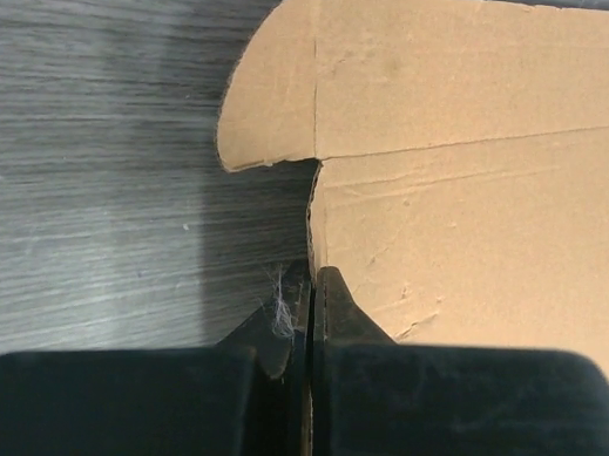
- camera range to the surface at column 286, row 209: 20 centimeters
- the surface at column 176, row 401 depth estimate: 3 centimeters
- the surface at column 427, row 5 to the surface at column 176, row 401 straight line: 18 centimeters
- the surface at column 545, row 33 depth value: 21 centimeters
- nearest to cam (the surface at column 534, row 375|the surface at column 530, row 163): the surface at column 534, row 375
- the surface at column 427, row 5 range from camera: 17 centimeters
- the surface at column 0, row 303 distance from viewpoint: 16 centimeters
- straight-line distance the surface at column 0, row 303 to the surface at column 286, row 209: 11 centimeters
